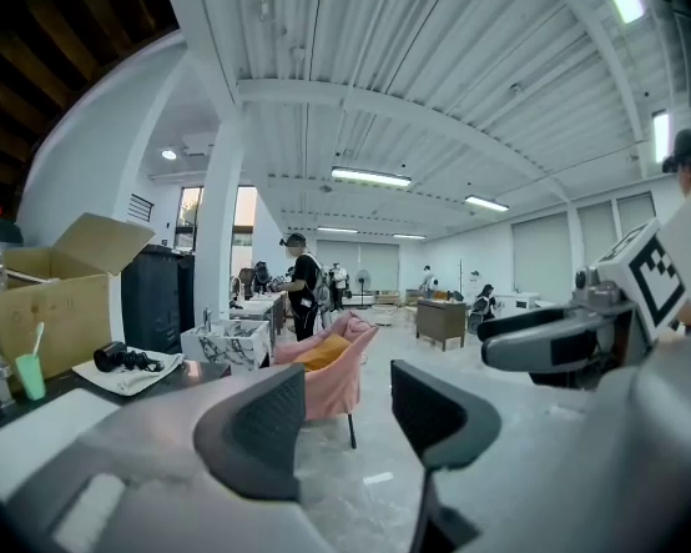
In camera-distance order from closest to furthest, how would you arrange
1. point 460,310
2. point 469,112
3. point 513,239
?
point 469,112 < point 460,310 < point 513,239

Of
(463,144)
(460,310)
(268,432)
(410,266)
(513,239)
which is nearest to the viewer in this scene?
(268,432)

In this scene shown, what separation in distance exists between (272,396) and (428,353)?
121.31 inches

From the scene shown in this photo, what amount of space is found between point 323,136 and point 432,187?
228.6cm

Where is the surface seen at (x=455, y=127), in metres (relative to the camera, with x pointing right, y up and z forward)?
(1.191, 1.577, 1.513)

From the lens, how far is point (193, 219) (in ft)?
16.593

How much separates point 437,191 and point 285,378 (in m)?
4.094

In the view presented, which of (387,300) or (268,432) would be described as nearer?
(268,432)

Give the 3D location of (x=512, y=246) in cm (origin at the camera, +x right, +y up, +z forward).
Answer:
(403.0, 68.5, 365.9)

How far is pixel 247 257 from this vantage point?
546.2 cm

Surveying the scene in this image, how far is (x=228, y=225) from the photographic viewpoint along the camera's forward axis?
145.5 cm

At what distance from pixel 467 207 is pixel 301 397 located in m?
4.856

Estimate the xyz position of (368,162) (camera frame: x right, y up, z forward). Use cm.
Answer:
(35.2, 170.7, 254.5)

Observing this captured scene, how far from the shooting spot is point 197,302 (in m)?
1.304

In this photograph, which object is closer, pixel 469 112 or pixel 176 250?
pixel 176 250

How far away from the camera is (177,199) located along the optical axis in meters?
4.781

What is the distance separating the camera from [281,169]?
2.699 meters

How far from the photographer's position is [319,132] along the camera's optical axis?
1906 mm

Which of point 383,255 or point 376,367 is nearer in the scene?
point 376,367

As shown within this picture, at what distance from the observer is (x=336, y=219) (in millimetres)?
4705

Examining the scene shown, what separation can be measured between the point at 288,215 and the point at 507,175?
4776mm

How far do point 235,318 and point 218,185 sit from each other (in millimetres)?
1256

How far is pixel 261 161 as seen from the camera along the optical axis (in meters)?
2.363
